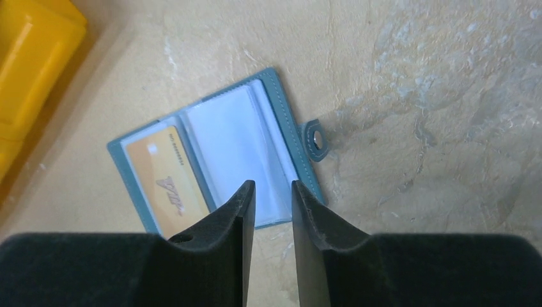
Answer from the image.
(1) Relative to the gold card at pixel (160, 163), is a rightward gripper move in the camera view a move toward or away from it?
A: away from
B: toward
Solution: A: away from
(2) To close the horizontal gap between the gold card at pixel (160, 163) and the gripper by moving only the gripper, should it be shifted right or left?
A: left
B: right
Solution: A: left
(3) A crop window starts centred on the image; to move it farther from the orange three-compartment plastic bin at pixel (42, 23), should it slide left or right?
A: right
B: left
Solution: A: right
